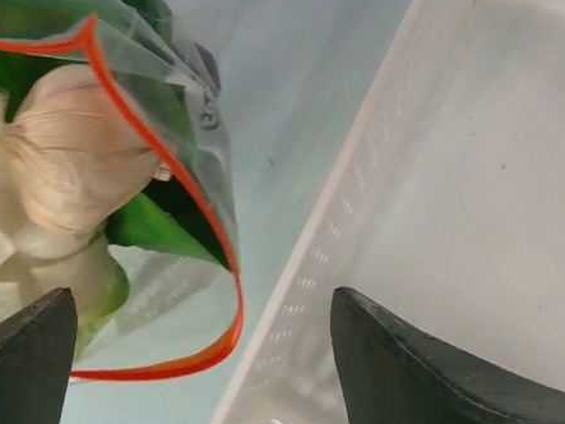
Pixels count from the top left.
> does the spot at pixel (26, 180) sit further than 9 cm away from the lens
Yes.
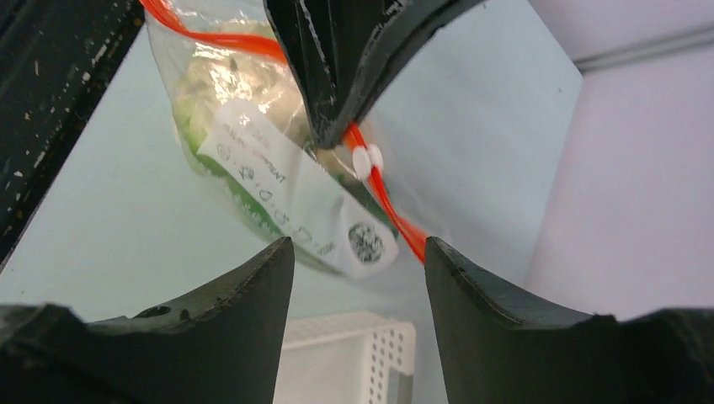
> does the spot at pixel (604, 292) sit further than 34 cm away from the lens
Yes.
